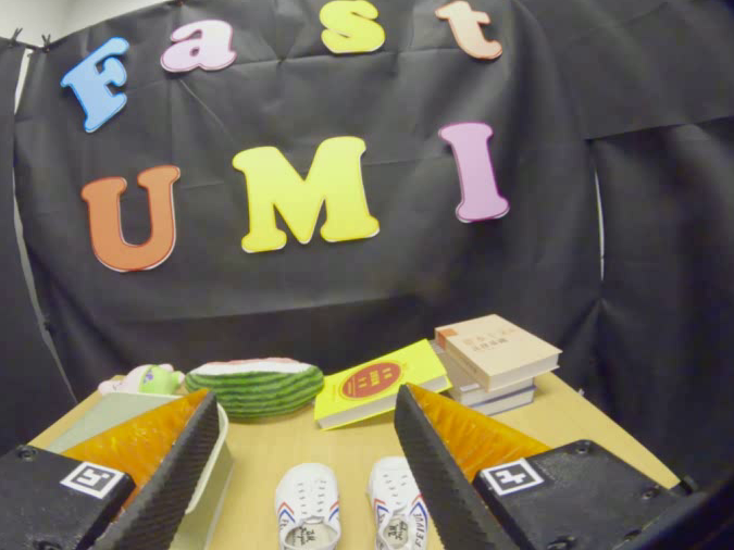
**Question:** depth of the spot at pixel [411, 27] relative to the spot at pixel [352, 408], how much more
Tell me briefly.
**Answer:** That's about 196 millimeters.

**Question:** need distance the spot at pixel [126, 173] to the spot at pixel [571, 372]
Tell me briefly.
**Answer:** I'd say 1627 millimeters.

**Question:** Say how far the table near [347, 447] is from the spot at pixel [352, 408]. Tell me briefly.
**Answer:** Roughly 89 millimeters in a straight line.

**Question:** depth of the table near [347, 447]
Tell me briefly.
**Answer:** Approximately 570 millimeters.

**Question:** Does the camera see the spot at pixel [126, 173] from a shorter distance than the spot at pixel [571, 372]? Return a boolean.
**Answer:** True

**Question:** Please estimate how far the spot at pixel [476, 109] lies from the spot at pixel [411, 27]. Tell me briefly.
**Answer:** roughly 365 millimeters

